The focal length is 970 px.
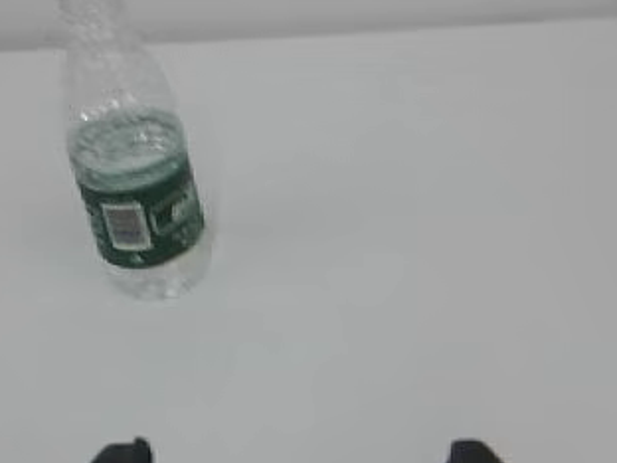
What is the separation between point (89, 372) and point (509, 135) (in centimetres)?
31.3

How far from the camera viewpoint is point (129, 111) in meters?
0.485

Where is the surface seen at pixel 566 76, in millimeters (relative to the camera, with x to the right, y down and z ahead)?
(181, -108, 690)

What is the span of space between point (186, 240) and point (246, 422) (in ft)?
0.372

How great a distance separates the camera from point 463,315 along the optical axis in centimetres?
51.8

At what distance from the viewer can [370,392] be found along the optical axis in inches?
18.94

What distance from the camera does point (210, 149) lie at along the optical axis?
649 millimetres

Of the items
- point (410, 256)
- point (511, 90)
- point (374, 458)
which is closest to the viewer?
point (374, 458)

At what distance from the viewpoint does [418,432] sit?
0.460 m

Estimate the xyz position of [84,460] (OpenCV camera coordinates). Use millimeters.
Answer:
(-107, 109, 459)

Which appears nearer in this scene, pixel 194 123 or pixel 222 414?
pixel 222 414

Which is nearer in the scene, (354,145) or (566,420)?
(566,420)

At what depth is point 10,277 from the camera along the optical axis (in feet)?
1.847

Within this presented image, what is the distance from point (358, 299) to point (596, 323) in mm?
125

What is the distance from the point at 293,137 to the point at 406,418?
248mm

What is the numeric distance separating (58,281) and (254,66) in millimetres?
250

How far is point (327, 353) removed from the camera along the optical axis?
1.653ft

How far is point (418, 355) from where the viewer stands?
0.499 metres

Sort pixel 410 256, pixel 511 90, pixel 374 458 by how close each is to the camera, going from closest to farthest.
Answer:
pixel 374 458 < pixel 410 256 < pixel 511 90

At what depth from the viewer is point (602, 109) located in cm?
65.6

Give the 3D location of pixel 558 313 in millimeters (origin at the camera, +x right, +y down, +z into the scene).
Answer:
(132, 44, 515)

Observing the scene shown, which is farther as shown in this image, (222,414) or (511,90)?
(511,90)

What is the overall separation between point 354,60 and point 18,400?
0.365 m
